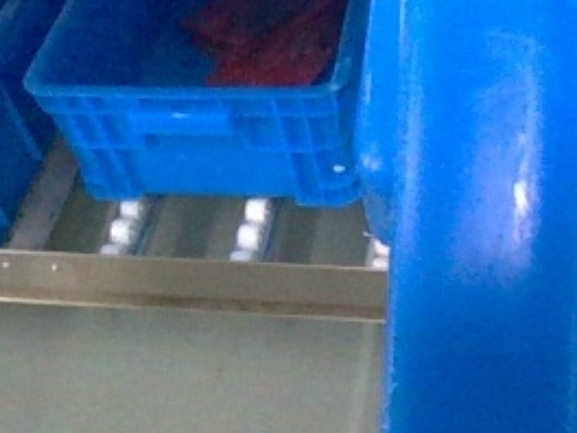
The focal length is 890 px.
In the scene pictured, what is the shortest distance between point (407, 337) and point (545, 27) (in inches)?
1.10

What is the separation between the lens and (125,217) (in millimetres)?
989

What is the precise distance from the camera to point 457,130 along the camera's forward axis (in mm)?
71

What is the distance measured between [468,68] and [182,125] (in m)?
0.815

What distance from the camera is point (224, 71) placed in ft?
3.465

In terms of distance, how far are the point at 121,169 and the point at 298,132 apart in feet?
0.676

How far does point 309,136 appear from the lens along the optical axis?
863 millimetres

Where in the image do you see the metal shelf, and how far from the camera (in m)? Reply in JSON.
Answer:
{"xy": [29, 276], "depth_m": 0.905}

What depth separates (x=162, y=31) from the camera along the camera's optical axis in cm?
112.8

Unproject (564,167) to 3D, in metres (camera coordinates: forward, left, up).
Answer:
(0.070, -0.022, 0.004)

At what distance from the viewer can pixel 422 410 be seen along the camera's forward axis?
0.067 metres

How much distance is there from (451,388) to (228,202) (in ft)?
2.993

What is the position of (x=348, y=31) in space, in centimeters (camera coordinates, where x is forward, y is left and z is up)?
(86.9, -5.9, 17.6)

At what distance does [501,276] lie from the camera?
68 mm

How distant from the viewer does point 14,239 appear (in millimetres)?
974
